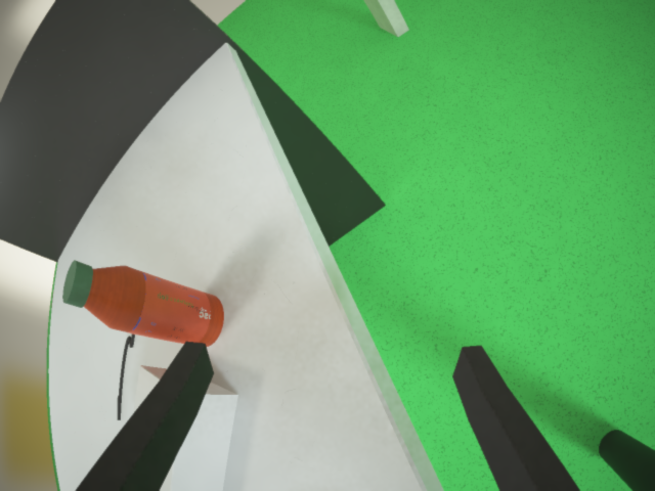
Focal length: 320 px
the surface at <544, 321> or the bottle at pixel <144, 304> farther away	surface at <544, 321>
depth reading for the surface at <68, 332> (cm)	49
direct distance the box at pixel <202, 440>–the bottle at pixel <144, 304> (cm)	10
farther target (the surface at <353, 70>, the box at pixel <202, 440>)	surface at <353, 70>
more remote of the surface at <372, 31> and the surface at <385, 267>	surface at <372, 31>
